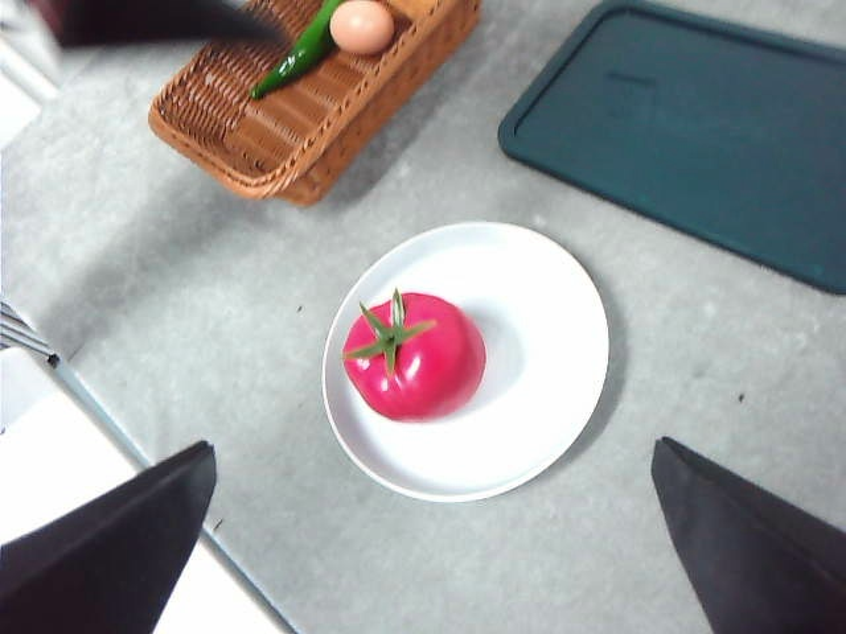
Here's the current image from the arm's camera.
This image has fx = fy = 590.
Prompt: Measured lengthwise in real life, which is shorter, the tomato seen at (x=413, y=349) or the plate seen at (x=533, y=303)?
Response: the tomato

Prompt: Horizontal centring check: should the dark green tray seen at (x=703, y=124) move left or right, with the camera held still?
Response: left

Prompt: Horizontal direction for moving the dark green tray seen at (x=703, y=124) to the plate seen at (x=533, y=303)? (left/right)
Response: left

